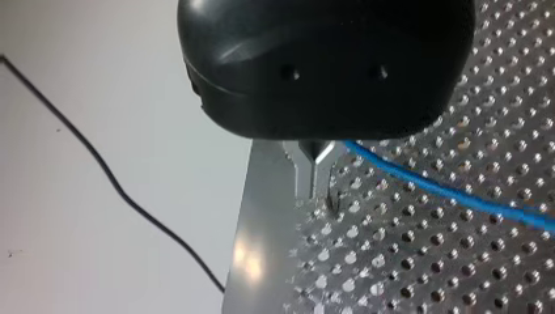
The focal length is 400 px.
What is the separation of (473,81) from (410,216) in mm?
130

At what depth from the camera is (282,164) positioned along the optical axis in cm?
33.7

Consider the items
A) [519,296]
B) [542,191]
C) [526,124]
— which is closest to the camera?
[519,296]

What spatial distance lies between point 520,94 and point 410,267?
168mm

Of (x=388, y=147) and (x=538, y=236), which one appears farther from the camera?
(x=388, y=147)

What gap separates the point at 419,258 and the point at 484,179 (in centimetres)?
7.8

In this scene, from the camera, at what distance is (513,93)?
32.2 centimetres

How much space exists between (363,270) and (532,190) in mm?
135

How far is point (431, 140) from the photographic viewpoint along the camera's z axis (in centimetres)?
31.9

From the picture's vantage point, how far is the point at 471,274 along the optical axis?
0.276m

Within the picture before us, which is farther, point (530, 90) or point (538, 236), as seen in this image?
point (530, 90)

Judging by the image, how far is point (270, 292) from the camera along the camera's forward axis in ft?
0.975

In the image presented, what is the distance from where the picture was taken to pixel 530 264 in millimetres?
272

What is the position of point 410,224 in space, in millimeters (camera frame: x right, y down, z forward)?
(96, 41, 297)

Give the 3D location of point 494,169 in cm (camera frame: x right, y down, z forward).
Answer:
(16.0, 0.0, 30.1)

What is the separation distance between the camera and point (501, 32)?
1.135 feet

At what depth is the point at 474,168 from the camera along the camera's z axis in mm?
304

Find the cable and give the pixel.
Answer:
(447, 192)
